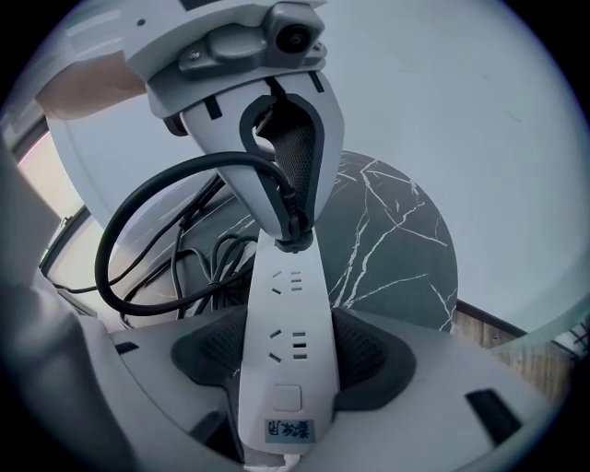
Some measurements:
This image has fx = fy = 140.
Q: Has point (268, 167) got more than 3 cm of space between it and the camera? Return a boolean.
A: True
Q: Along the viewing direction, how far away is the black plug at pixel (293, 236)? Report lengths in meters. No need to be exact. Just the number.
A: 0.10
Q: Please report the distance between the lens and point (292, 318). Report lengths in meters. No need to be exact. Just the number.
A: 0.08
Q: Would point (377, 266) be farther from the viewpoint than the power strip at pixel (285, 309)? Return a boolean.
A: True
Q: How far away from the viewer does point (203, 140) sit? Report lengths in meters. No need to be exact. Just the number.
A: 0.05
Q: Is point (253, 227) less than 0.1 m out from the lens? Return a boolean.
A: False
